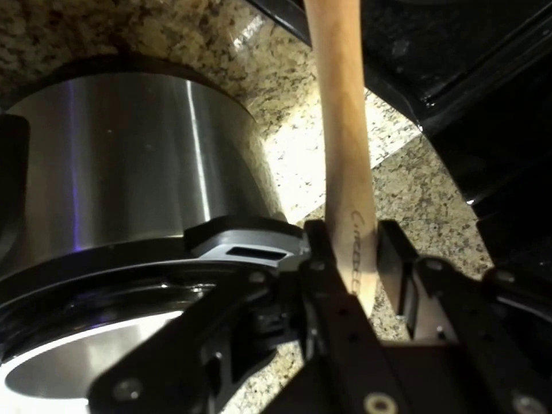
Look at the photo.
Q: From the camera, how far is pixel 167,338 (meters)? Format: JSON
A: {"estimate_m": 0.095}
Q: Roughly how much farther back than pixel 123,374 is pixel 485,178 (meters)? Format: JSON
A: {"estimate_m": 0.271}
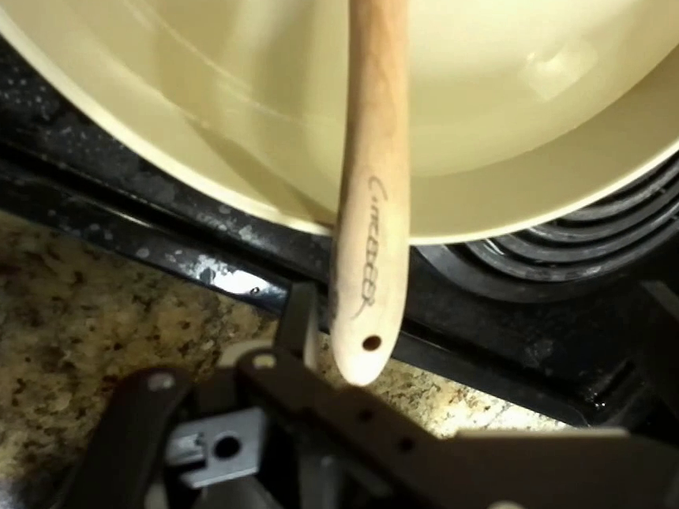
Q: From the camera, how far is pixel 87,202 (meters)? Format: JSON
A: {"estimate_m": 0.210}
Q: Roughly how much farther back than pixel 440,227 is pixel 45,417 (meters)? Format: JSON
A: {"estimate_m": 0.134}
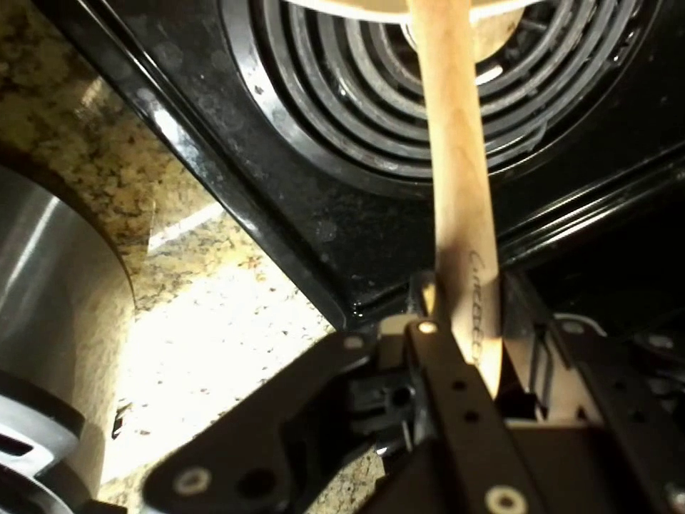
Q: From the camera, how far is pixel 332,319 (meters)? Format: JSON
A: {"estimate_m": 0.373}
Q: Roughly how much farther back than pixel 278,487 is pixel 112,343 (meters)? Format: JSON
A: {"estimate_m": 0.232}
